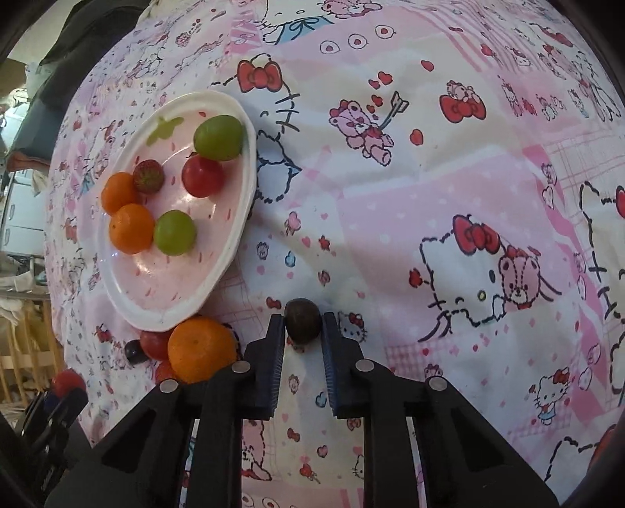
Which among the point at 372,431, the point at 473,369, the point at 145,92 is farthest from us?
the point at 145,92

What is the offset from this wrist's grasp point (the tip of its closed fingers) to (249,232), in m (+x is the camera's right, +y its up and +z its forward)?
(-0.033, 0.053, 0.012)

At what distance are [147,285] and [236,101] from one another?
16.3 cm

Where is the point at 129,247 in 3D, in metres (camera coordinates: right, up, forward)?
(-0.145, 0.010, 0.163)

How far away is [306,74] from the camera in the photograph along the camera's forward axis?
0.127 meters

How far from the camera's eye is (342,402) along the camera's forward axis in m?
0.064

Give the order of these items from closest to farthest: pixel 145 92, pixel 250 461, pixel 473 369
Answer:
1. pixel 473 369
2. pixel 250 461
3. pixel 145 92

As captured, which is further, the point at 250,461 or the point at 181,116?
the point at 181,116

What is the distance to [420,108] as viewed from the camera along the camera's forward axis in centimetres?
10.5

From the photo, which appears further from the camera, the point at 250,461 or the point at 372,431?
the point at 250,461

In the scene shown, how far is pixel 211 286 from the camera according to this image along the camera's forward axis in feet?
0.417

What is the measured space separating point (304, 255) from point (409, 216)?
5.6cm

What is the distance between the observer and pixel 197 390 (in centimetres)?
6.8

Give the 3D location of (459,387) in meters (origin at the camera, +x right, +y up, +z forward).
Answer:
(0.073, -0.060, 0.083)

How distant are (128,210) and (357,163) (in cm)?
17.9

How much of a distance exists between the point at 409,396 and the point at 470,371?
4.6 centimetres

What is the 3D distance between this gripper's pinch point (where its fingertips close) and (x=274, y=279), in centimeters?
3.1

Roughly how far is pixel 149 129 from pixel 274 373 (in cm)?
24.0

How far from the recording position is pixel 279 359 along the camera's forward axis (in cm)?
9.3

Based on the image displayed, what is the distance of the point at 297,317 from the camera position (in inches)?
4.53

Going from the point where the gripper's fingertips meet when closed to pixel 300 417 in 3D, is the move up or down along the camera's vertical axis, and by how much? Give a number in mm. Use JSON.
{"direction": "down", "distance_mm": 50}

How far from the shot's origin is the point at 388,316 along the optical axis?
0.342 feet

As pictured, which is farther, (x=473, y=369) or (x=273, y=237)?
(x=273, y=237)

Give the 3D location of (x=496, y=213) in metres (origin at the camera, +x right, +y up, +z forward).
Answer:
(0.092, 0.022, 0.085)

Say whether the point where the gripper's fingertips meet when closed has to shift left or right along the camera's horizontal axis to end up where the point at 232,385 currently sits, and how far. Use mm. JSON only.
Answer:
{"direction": "left", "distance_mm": 24}

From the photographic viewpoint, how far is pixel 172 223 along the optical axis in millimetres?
147

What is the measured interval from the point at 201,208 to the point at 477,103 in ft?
0.645
